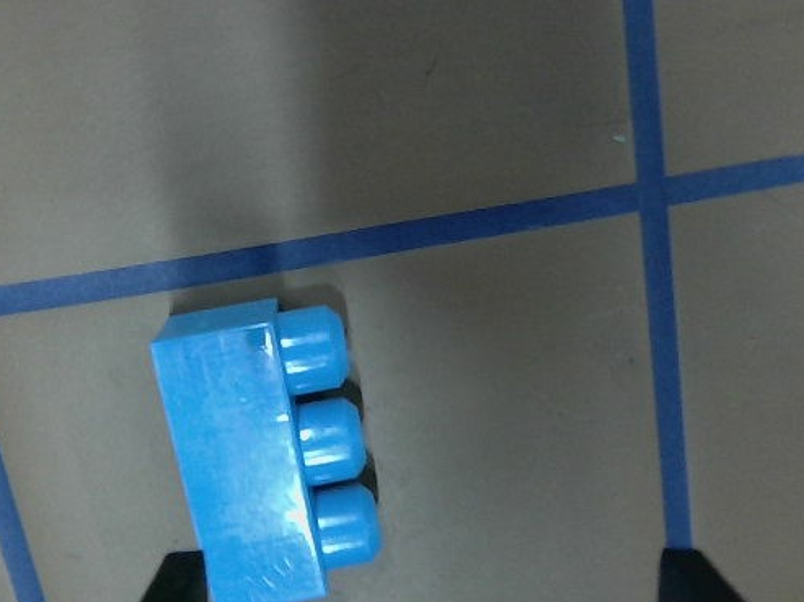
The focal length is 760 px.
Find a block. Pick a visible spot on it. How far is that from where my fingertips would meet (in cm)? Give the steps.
Where the fingertips would meet: pixel (436, 561), depth ≈ 16.0 cm
Block: pixel (269, 465), depth ≈ 23.0 cm
Ahead = object depth − fingertip depth = 23.0 − 16.0 = 7.0 cm
Right of the fingertips ≈ -4.5 cm
Down from the fingertips ≈ -0.4 cm
Distance = √(ahead² + right² + down²) = √(7.0² + (-4.5)² + (-0.4)²) = 8.3 cm
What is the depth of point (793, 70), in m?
0.245
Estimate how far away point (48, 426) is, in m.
0.255
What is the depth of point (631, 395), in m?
0.267
